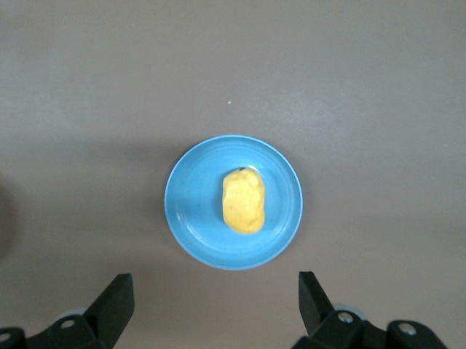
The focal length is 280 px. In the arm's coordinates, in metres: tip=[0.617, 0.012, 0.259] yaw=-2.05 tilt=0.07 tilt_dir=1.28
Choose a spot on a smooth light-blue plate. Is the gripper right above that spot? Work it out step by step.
Smooth light-blue plate: pixel (194, 185)
Going straight down, the gripper lands at: (235, 200)
Gap right in the picture ≈ -0.062 m
Gap up in the picture ≈ 0.014 m
Picture right, in the arm's axes = (cos(yaw), sin(yaw)) = (cos(-2.05), sin(-2.05)) = (-0.461, -0.887)
Picture up, in the arm's axes = (-sin(yaw), cos(yaw)) = (0.887, -0.461)
Move = gap right * picture right + gap up * picture up = -0.062 * (-0.461, -0.887) + 0.014 * (0.887, -0.461) = (0.041, 0.049) m
New position = tip + move = (0.617, 0.012) + (0.041, 0.049) = (0.658, 0.061) m
Length of the move = sqrt(0.041^2 + 0.049^2) = 0.064 m
Lined up (within 0.02 m)? 0.064 >= 0.02, so no
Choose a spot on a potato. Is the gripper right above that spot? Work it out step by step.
Potato: pixel (243, 200)
Going straight down, the gripper lands at: (235, 200)
Gap right in the picture ≈ 0.010 m
Gap up in the picture ≈ 0.001 m
Picture right, in the arm's axes = (cos(yaw), sin(yaw)) = (cos(-2.05), sin(-2.05)) = (-0.461, -0.887)
Picture up, in the arm's axes = (-sin(yaw), cos(yaw)) = (0.887, -0.461)
Move = gap right * picture right + gap up * picture up = 0.010 * (-0.461, -0.887) + 0.001 * (0.887, -0.461) = (-0.004, -0.009) m
New position = tip + move = (0.617, 0.012) + (-0.004, -0.009) = (0.613, 0.003) m
Length of the move = sqrt((-0.004)^2 + (-0.009)^2) = 0.010 m
Lined up (within 0.02 m)? 0.010 < 0.02, so yes
